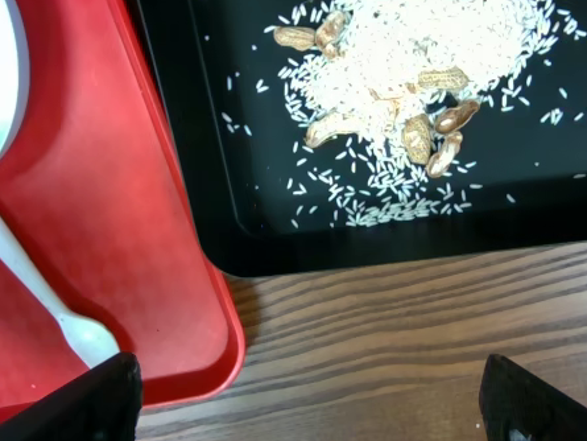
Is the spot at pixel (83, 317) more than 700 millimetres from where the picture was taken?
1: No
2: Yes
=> 1
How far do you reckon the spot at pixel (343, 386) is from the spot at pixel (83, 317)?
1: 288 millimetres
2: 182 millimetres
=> 2
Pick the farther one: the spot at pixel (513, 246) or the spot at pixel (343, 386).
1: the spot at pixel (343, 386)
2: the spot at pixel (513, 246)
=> 1
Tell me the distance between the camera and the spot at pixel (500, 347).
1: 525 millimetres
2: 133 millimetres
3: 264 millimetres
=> 3
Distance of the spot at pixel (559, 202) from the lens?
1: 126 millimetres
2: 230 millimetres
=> 2
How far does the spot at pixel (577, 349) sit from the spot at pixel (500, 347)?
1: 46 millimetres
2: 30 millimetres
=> 1
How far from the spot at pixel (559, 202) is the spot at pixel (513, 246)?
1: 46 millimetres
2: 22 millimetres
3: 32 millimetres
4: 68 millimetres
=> 1
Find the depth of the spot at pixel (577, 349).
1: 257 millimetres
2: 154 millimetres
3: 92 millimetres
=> 1
